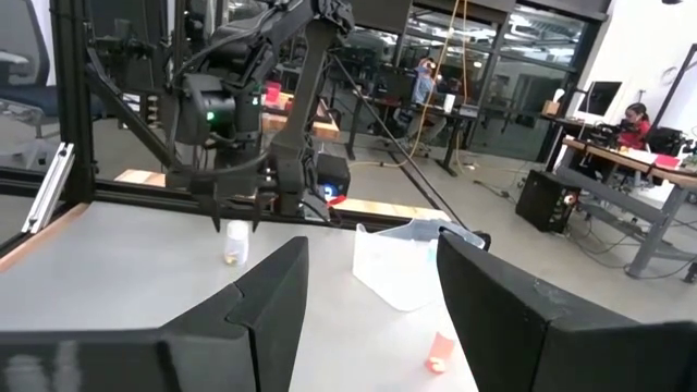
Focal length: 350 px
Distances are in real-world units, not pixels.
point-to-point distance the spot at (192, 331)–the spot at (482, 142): 5.22 metres
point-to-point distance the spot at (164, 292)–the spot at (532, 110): 5.24 metres
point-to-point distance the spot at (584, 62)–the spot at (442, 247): 5.73 metres
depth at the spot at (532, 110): 4.74 metres
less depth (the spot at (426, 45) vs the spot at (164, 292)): the spot at (164, 292)
